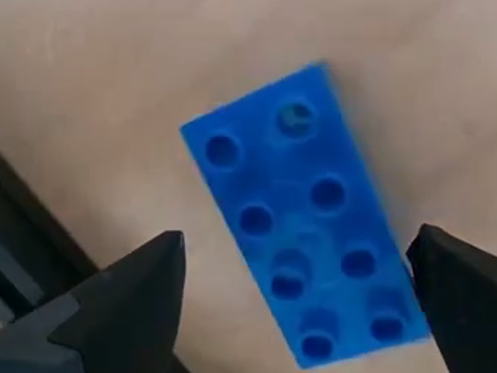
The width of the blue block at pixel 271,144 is 0.032 m.
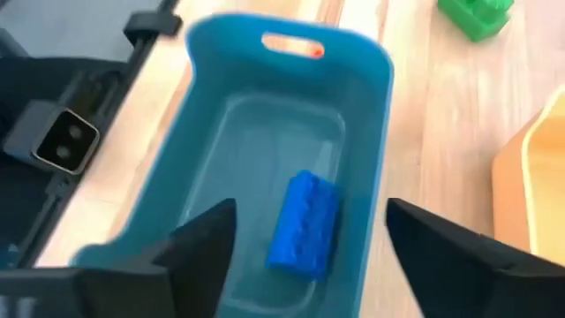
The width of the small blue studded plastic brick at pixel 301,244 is 0.039 m.
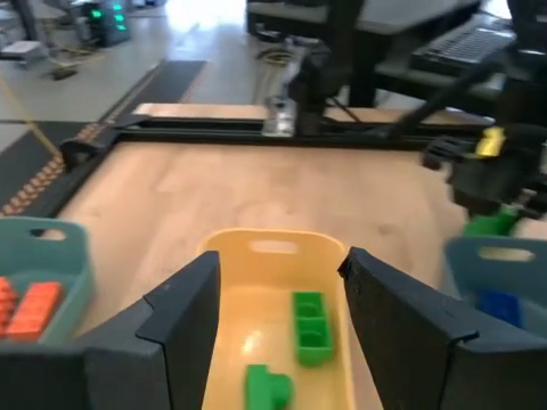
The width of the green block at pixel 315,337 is 0.030 m.
